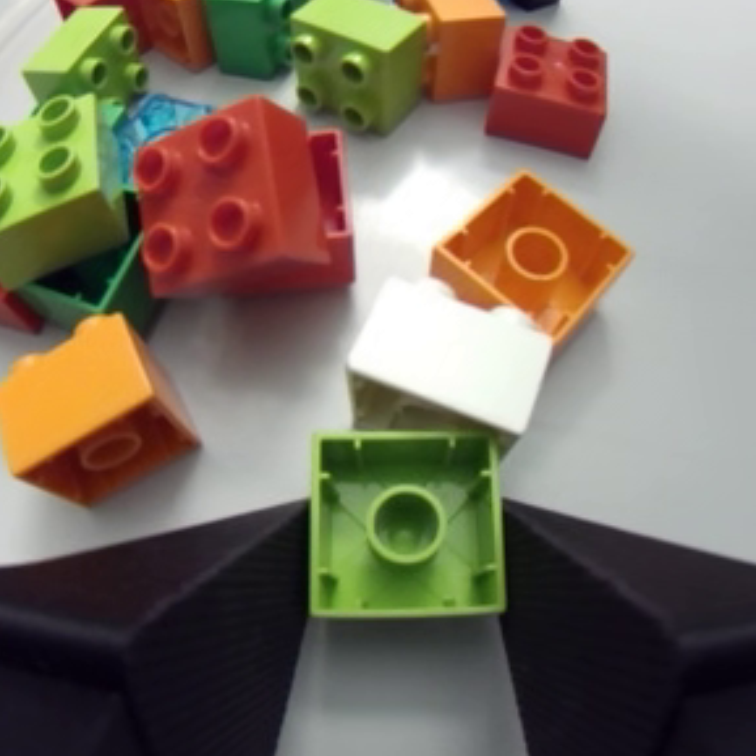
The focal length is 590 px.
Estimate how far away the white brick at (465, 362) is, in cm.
9.9
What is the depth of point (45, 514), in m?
0.112
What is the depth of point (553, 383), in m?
0.130
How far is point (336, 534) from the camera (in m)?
0.104
